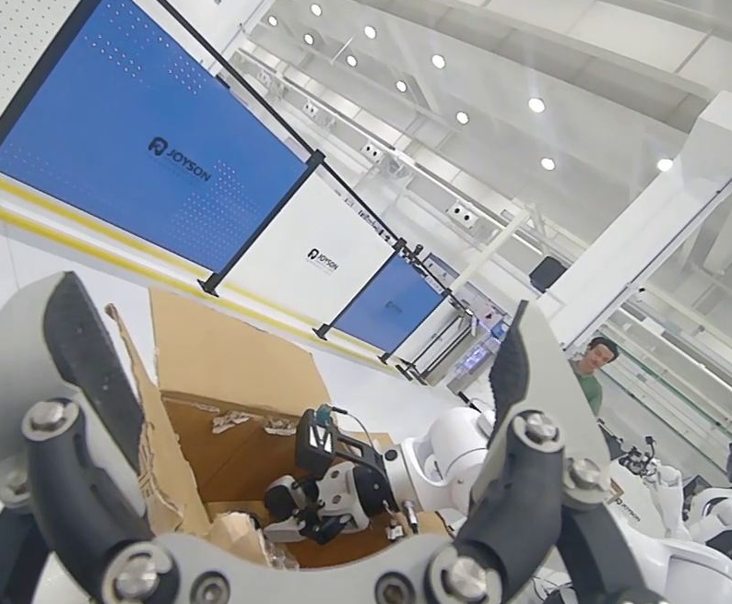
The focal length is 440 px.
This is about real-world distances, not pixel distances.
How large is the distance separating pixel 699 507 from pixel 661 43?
22.609 feet

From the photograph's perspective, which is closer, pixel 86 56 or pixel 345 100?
pixel 86 56

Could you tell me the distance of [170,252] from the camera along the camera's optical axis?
2445mm

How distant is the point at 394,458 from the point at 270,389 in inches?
6.40

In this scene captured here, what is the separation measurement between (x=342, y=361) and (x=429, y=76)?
7601mm

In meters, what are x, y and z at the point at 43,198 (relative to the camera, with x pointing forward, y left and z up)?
(1.963, 1.608, 0.517)

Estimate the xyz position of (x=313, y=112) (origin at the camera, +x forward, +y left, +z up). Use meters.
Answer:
(9.266, 1.099, 4.098)

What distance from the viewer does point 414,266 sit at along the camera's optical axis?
4233 millimetres

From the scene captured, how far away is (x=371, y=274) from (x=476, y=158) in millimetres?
6447

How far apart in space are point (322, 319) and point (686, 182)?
595.6cm

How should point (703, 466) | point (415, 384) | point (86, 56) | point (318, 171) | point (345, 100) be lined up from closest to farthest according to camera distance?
point (86, 56)
point (318, 171)
point (415, 384)
point (703, 466)
point (345, 100)

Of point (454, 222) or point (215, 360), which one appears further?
point (454, 222)

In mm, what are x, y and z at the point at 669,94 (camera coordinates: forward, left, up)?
(7119, -4702, 3220)

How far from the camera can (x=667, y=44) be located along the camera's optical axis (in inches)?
258.62

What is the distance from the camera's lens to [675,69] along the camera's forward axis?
6.473 m

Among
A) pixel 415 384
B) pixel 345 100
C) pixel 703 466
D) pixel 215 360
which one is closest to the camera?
pixel 215 360

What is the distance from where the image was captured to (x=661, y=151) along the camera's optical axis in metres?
7.583

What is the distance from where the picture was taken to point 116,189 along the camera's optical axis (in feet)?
6.661

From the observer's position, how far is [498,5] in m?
7.591

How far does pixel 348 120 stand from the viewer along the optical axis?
29.791 feet

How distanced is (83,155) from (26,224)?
40.8 cm

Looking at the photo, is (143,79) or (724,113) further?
(724,113)

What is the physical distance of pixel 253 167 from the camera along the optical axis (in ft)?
8.037
